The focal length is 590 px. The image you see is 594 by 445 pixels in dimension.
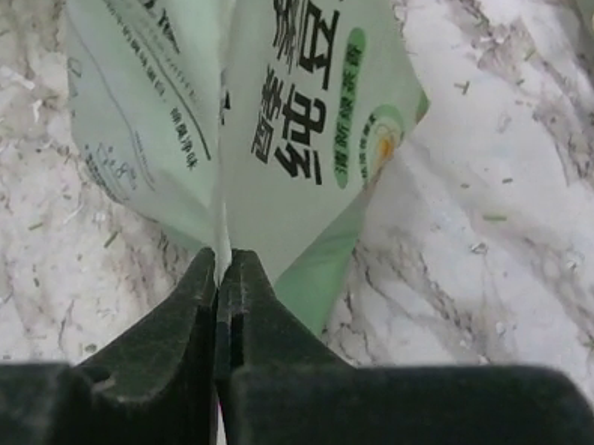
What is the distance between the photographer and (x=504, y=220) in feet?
1.06

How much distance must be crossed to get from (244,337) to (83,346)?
25.0 centimetres

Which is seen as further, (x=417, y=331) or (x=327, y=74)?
(x=417, y=331)

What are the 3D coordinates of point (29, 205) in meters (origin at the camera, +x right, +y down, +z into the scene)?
(-0.163, -0.010, 0.348)

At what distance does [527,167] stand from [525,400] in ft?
1.05

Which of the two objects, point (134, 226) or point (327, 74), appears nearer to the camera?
point (327, 74)

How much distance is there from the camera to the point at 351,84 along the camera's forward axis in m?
0.22

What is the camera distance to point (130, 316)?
317mm

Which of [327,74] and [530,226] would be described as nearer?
[327,74]

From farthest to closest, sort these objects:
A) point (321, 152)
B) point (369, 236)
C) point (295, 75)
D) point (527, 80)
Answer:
point (527, 80)
point (369, 236)
point (321, 152)
point (295, 75)

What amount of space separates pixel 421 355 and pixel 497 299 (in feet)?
0.16

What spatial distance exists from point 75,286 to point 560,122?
0.29m

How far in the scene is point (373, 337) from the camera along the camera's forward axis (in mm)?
303

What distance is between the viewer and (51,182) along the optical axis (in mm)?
353

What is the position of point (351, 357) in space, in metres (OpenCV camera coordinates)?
(0.026, 0.066, 0.300)

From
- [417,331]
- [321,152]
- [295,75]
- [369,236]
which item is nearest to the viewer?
[295,75]

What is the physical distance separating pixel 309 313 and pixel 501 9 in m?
0.23

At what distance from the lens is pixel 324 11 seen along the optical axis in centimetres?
19.5

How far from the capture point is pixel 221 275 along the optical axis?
0.404 feet

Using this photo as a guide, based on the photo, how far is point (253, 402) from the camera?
0.112 feet

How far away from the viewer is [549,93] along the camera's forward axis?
35.0cm

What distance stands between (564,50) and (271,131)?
25.8 cm

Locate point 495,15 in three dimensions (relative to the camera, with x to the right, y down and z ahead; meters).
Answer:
(0.125, -0.131, 0.376)
